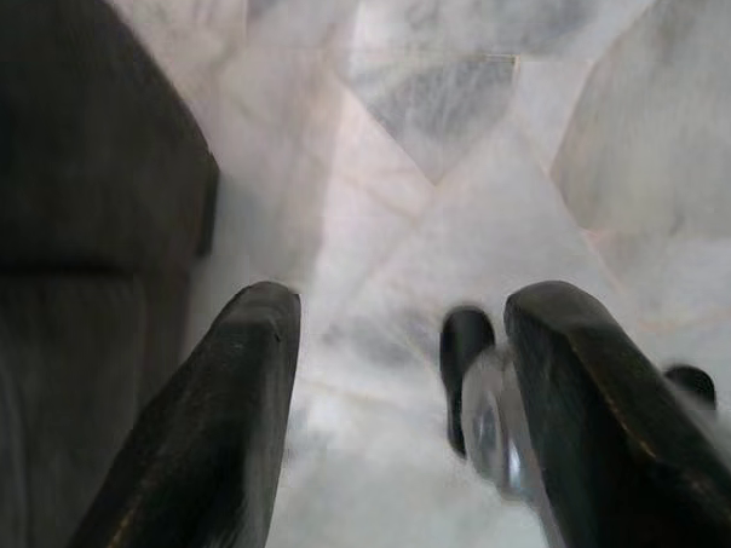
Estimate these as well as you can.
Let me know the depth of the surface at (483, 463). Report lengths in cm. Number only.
32.3
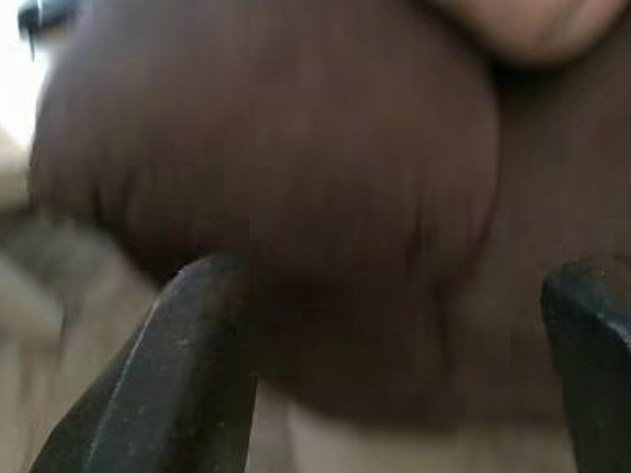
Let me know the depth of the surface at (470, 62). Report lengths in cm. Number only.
41.3
